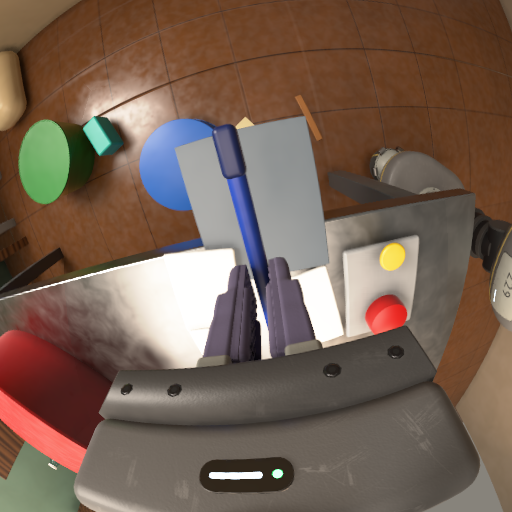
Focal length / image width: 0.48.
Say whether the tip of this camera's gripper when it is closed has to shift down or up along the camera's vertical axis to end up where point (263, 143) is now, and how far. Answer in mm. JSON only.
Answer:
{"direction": "up", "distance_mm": 162}

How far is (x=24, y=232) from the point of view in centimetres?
112.6

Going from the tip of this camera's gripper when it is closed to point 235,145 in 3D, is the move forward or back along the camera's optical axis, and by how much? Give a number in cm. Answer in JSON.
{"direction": "back", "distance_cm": 3.7}

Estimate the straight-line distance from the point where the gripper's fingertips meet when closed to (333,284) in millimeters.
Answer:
268

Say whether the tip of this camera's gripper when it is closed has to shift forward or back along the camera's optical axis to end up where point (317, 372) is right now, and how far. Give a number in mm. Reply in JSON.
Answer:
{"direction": "back", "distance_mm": 97}

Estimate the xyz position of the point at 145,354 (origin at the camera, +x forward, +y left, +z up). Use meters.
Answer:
(0.466, 0.241, -0.215)

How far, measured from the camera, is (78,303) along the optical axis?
0.41 m

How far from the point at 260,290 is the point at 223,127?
98mm

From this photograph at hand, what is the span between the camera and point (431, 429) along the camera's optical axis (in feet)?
0.10

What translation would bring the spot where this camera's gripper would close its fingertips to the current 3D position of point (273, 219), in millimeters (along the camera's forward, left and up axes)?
(186, -21, 67)

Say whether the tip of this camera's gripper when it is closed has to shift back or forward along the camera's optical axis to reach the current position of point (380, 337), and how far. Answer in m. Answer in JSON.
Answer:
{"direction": "back", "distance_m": 0.093}

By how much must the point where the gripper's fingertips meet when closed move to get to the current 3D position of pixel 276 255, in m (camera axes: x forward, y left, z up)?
(0.209, -0.026, 0.016)

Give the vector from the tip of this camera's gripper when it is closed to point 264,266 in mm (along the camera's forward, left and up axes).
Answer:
(-6, -1, 9)

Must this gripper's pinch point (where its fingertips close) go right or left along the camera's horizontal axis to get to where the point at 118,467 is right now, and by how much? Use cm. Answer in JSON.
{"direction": "left", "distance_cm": 3.6}

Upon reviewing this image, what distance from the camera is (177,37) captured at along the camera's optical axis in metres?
0.75

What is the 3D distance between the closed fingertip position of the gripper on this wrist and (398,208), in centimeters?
29.7

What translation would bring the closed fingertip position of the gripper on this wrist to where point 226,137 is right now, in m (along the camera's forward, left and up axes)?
(-0.039, 0.019, 0.075)

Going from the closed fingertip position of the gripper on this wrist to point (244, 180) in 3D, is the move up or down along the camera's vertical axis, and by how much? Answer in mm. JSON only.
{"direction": "up", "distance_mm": 56}
